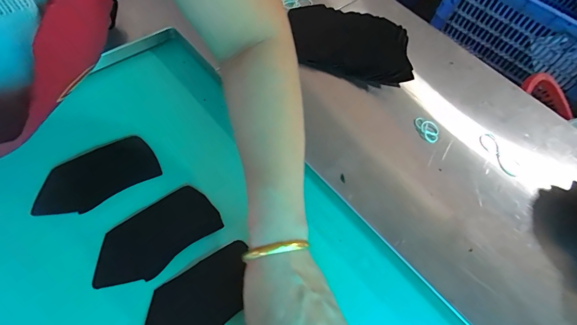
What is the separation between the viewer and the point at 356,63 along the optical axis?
483 millimetres

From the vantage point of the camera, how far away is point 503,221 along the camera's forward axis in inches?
15.72

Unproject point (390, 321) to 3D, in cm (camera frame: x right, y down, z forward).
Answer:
(10.6, 16.5, 35.8)

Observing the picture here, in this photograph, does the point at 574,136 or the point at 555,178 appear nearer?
the point at 555,178

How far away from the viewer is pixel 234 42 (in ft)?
0.993

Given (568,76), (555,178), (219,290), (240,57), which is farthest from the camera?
(568,76)

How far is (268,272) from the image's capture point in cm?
29.4

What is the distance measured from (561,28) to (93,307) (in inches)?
55.57

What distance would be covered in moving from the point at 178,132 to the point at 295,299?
0.265 metres

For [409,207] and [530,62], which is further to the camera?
[530,62]

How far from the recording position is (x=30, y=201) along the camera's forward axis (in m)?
0.366

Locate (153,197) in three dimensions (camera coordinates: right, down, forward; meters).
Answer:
(-0.155, 0.039, 0.392)

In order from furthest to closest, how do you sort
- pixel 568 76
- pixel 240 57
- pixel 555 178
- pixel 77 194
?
pixel 568 76 → pixel 555 178 → pixel 77 194 → pixel 240 57

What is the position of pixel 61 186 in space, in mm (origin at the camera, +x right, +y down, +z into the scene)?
(-255, 27, 385)

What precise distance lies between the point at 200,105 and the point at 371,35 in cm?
26.8

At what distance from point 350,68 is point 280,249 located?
0.960 ft

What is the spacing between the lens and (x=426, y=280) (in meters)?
0.355

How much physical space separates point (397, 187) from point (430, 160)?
5.9 cm

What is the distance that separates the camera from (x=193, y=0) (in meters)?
0.286

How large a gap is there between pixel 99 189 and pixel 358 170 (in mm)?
302

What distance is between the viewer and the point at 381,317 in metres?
0.359

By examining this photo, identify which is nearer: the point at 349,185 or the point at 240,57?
the point at 240,57

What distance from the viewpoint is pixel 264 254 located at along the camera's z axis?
11.85 inches
